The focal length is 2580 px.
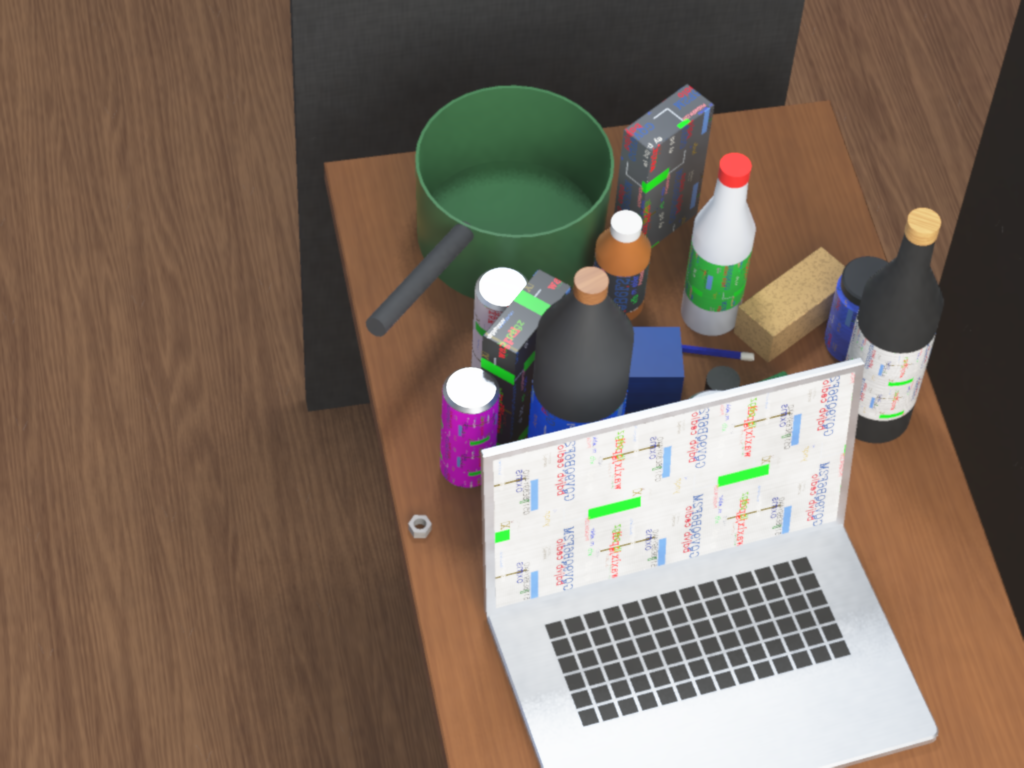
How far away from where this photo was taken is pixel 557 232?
254.2cm

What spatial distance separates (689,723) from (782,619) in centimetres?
14.4

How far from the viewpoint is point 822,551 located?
2.458m

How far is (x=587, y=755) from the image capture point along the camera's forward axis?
2.321 metres

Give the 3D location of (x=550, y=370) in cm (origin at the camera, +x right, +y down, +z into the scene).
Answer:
(3.5, -1.2, 231.4)

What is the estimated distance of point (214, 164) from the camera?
358.4 cm

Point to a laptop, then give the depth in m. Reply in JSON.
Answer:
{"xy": [690, 589], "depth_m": 2.426}

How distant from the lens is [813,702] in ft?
7.749

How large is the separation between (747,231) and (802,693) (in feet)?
1.492

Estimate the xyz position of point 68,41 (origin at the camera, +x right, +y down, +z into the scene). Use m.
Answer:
(-0.637, -0.492, 3.707)

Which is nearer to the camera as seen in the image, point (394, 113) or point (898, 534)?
point (898, 534)

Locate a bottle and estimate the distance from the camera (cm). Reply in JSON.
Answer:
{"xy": [897, 332], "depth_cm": 240.0}

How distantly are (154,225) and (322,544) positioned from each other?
0.564 m

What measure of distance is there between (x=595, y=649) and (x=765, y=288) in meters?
0.440

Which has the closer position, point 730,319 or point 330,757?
point 730,319

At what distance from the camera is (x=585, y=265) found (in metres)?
2.632

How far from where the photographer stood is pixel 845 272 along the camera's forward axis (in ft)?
8.304

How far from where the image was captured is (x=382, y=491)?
10.765ft

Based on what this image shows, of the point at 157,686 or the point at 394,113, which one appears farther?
the point at 157,686
